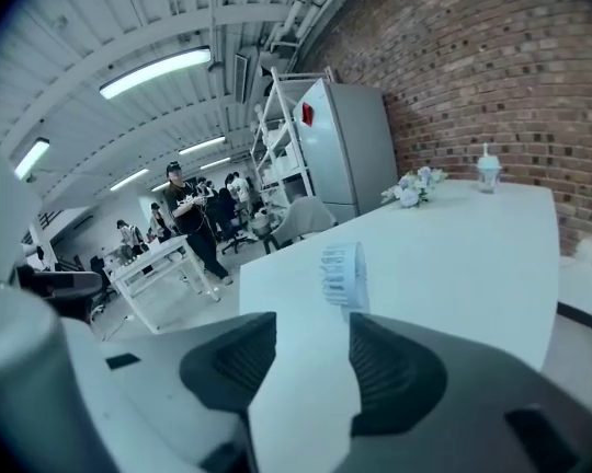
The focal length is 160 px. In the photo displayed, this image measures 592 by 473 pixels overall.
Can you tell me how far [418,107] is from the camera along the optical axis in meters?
0.790

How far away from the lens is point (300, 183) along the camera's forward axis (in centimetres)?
217.9

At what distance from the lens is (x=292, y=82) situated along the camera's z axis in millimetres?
1213

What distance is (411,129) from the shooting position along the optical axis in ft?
3.021

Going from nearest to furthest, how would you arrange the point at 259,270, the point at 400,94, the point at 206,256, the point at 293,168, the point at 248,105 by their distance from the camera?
1. the point at 259,270
2. the point at 400,94
3. the point at 293,168
4. the point at 206,256
5. the point at 248,105

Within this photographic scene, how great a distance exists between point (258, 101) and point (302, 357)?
11.984 ft

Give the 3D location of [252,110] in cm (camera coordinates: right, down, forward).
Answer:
(-111.8, -306.0, 341.2)

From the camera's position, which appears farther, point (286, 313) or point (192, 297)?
point (192, 297)

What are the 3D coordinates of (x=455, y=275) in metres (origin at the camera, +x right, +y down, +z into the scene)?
(0.269, 0.069, 0.205)

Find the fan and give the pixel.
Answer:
(344, 274)

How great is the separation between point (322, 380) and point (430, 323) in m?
0.154

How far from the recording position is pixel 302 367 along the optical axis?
0.180 metres

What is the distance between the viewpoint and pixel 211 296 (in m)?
1.952

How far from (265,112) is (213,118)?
8.039 ft

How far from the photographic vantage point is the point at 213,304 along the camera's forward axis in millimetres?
1767

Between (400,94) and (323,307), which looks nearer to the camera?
(323,307)

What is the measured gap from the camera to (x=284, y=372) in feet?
0.586

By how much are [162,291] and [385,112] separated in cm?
395.5

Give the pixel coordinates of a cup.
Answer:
(489,172)
